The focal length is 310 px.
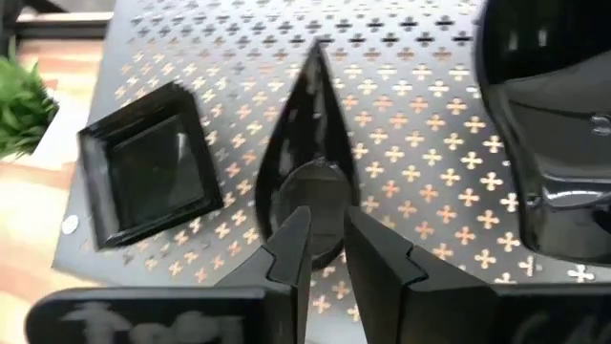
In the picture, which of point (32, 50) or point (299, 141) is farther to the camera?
point (32, 50)

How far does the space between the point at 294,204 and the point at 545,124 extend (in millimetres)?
105

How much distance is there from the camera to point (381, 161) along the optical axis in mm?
144

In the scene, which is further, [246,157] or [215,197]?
[246,157]

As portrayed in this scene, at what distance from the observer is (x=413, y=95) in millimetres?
144

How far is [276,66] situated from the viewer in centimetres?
16.6

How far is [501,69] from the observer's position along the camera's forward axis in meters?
0.117

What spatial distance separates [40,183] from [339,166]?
0.466 metres

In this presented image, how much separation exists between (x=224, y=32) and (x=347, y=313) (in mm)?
162

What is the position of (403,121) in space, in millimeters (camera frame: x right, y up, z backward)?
(46, 22, -144)

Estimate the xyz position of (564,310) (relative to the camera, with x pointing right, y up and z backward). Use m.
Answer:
(0.029, -0.016, -0.034)

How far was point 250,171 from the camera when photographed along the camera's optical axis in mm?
161

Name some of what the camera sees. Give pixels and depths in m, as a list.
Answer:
- square plate (152, 177): 0.154 m
- black teardrop plate (310, 172): 0.140 m
- larger glossy black dish (544, 124): 0.118 m

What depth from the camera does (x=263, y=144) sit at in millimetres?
162

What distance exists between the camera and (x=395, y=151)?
0.143m

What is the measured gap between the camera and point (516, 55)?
115mm

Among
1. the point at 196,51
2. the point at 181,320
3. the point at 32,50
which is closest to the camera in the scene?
the point at 181,320

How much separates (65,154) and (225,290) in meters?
0.425
